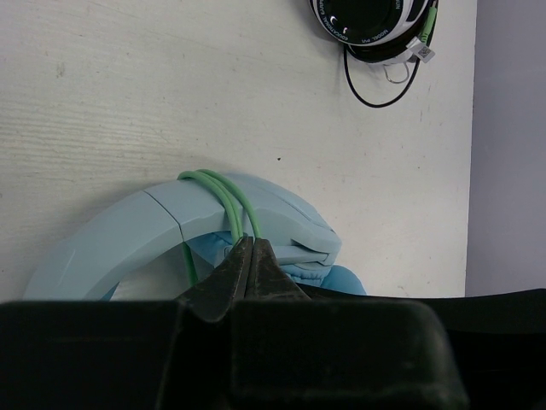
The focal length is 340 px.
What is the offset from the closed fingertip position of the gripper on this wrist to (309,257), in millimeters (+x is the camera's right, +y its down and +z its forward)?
(30, 11, 42)

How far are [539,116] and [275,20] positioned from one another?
0.526 m

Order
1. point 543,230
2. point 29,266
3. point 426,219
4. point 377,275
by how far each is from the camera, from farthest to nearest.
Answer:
point 543,230 > point 426,219 > point 377,275 > point 29,266

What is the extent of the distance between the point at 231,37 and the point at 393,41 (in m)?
0.142

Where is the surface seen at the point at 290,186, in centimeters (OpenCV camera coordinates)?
(2.1, -1.9, 29.9)

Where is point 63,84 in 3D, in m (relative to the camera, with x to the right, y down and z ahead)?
(-0.111, -0.068, 0.182)

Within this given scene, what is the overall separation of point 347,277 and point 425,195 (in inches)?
11.80

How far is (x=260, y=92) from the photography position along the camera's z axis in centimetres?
27.0

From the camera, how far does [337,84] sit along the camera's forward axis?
330 mm

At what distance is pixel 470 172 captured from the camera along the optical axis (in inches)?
24.84

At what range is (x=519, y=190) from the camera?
57.8 cm

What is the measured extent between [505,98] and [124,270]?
2.267 feet

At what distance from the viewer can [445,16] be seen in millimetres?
475

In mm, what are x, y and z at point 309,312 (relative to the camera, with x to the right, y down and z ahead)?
(4, 10, 34)

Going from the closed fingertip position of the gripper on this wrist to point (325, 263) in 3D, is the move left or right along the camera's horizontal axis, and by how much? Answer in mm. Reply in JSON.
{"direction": "right", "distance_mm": 42}

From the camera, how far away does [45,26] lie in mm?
175

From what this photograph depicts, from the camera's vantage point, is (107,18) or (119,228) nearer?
(119,228)

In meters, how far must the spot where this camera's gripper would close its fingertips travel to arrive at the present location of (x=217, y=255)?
0.028

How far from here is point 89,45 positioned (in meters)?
0.188

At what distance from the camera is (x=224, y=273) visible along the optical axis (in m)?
0.100

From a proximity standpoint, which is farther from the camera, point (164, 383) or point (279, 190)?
point (279, 190)

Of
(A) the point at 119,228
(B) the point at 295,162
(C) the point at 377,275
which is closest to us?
(A) the point at 119,228

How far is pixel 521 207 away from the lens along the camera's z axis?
1.900 ft

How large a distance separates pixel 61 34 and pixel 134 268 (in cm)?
13.9

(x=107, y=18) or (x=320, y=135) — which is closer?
(x=107, y=18)

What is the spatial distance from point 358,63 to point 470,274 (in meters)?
0.507

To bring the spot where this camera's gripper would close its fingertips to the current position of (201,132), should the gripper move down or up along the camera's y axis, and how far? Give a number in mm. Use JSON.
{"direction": "up", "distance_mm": 70}
